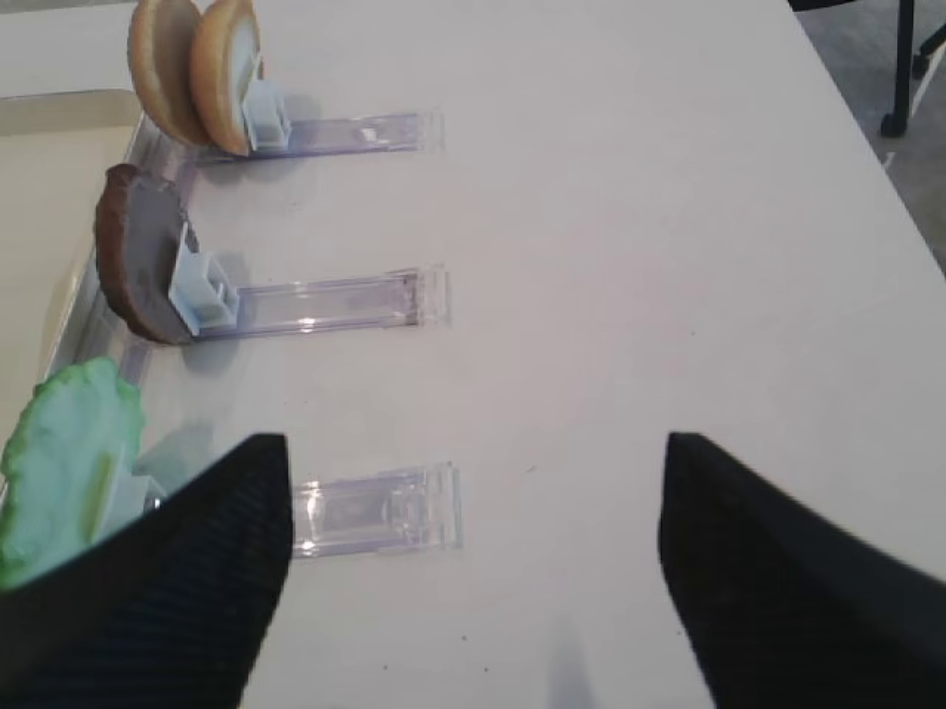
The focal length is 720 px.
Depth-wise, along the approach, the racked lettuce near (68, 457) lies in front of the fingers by 4.9 in.
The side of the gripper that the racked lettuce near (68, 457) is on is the left.
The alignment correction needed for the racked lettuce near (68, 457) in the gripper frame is 5.8 in to the left and 2.8 in down.
